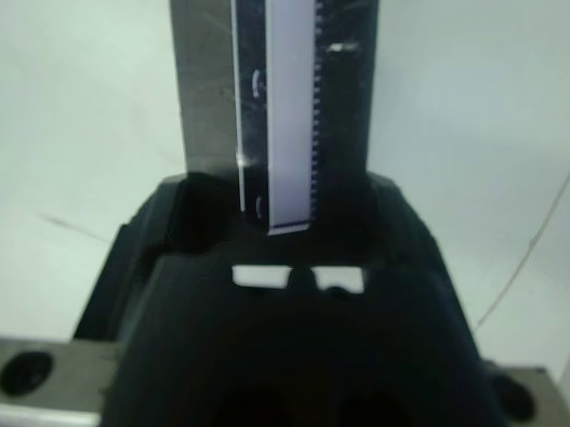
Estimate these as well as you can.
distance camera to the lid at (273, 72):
84 mm.
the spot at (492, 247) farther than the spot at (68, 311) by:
28 mm.
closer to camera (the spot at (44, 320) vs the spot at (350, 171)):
The spot at (350, 171).
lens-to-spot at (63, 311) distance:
168 mm.
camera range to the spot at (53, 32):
143 mm.
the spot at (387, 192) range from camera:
96 mm.
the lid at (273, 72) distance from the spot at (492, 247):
181 mm.
